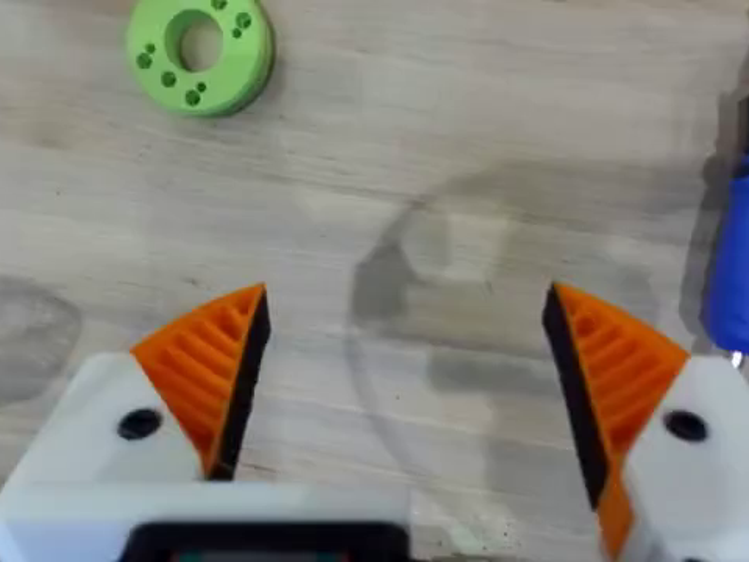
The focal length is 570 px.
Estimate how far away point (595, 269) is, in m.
0.371
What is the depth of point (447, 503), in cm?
39.7
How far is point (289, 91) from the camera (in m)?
0.373
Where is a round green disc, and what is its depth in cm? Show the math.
Position in the image: (212, 91)
Edge pixels: (128, 57), (272, 57)
Apparent span = 272 - 128 = 144 px
Actual span ~ 9.0 cm
Depth = focal length * actual span / apparent span = 570 * 9.0 / 144 = 35.6 cm
